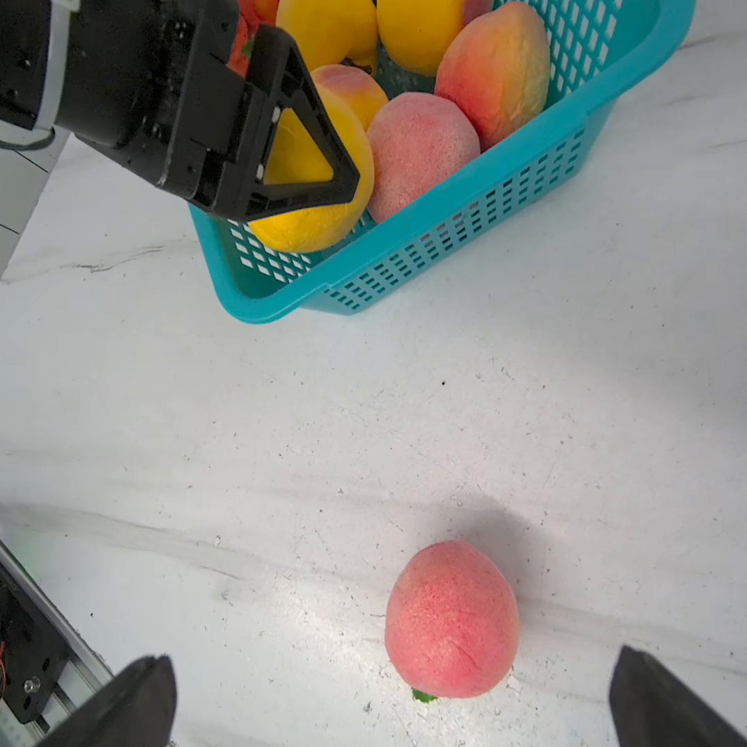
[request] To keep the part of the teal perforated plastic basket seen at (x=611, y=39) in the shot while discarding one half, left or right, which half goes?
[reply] left
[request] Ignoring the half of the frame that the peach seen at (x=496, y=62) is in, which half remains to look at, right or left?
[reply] left
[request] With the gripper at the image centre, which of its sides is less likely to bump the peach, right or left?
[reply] left
